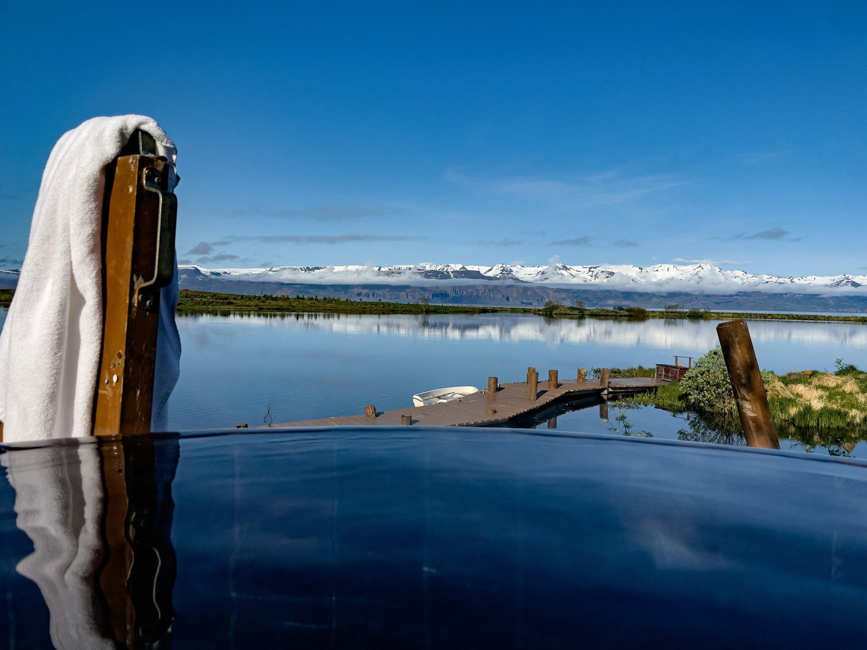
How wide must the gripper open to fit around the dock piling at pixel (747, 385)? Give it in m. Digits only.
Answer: 0.14
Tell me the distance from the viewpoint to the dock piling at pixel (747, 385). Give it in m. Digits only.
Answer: 3.01
